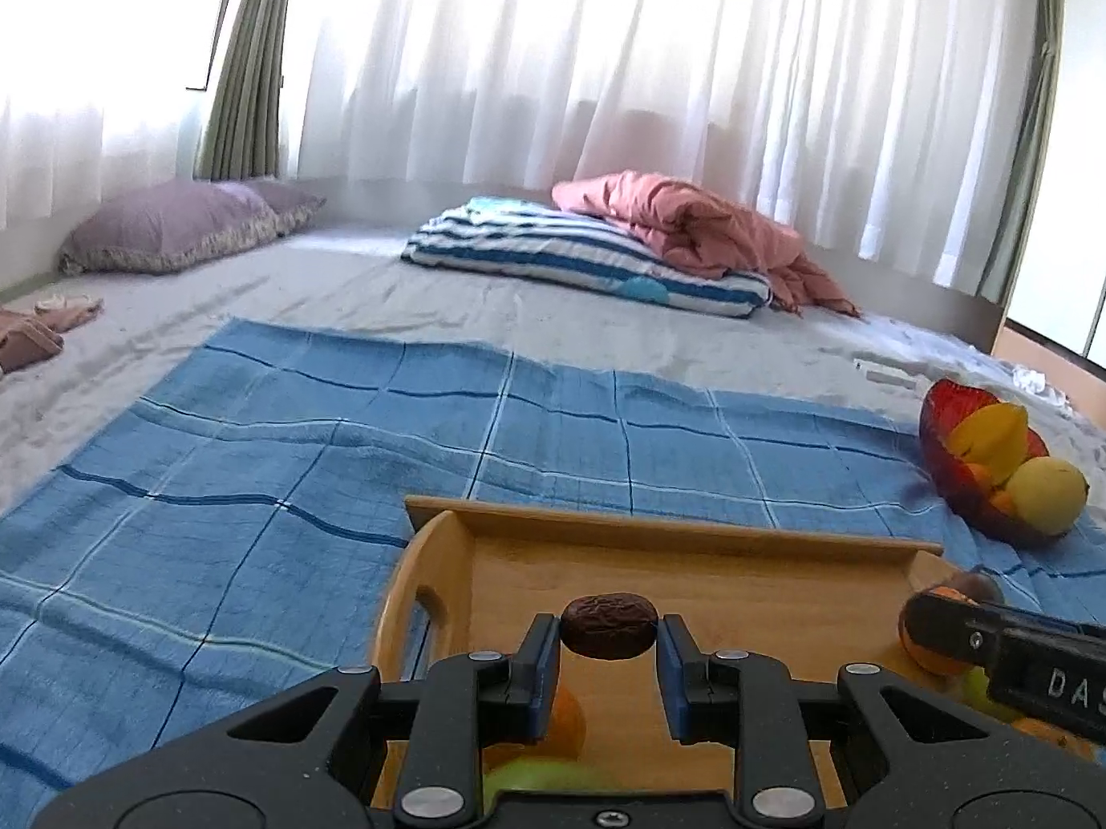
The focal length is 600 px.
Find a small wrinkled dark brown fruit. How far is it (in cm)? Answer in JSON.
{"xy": [609, 625], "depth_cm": 15.2}
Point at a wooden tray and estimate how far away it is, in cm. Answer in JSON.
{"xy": [671, 533], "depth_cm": 36.3}
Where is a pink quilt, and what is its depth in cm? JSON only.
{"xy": [695, 220], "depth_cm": 104.8}
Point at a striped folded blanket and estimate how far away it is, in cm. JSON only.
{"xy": [583, 252], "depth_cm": 104.8}
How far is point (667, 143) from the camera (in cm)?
143.8
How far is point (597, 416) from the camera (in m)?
0.531
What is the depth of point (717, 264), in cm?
107.8
